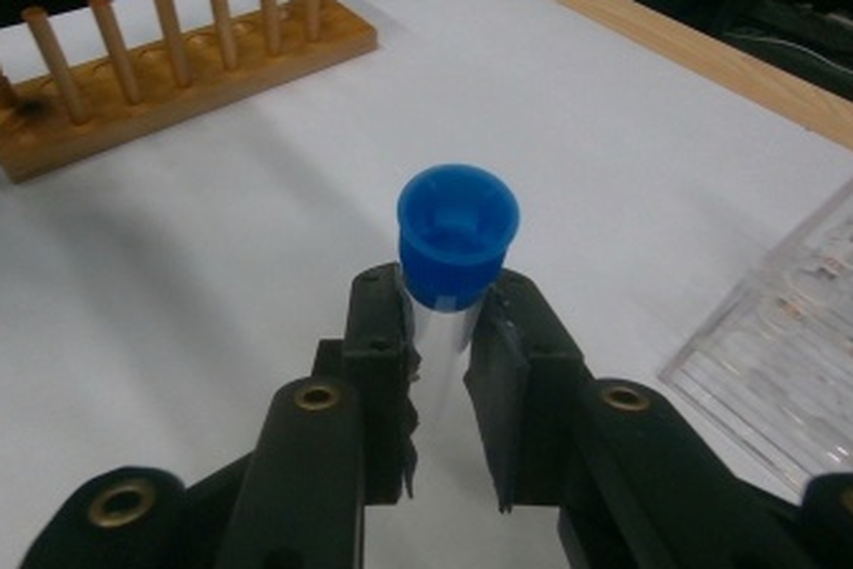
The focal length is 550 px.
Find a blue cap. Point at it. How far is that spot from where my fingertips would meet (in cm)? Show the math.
Where the fingertips would meet: at (427, 314), depth ≈ 11.2 cm
Blue cap: at (456, 211), depth ≈ 7.0 cm
Forward = object depth - fingertip depth = 7.0 - 11.2 = -4.2 cm
Right of the fingertips ≈ 0.0 cm
Down from the fingertips ≈ -1.6 cm
Distance = sqrt(forward^2 + right^2 + down^2) = sqrt((-4.2)^2 + 0.0^2 + (-1.6)^2) = 4.5 cm
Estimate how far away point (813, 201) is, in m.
0.300
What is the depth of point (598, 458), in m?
0.064
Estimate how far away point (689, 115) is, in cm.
34.6
